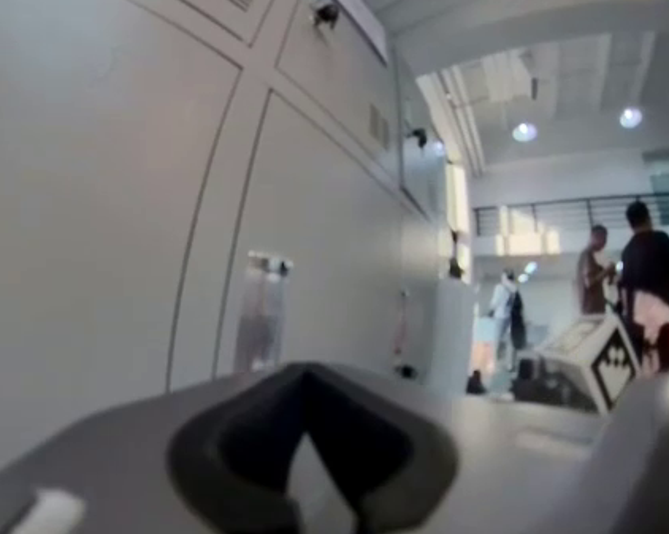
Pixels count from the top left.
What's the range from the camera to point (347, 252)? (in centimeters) 27.0 centimetres
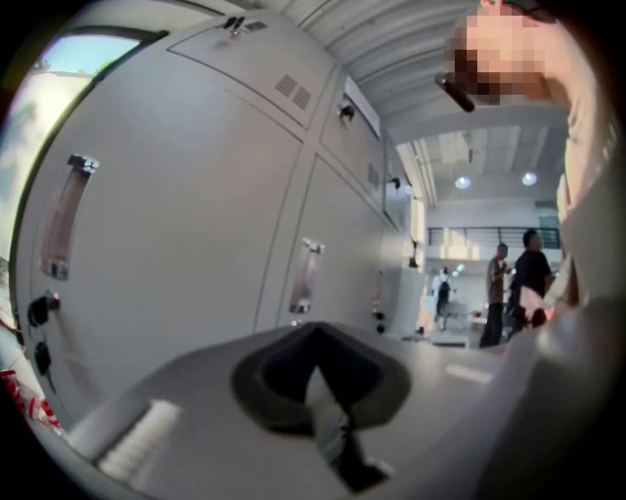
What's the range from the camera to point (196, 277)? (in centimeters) 11.9 centimetres
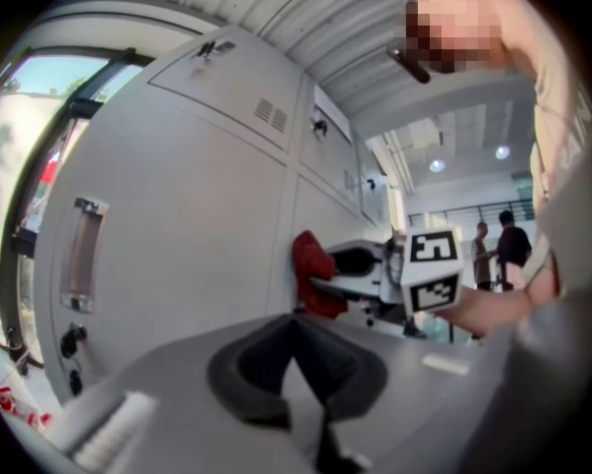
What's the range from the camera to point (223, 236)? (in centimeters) 16.8 centimetres
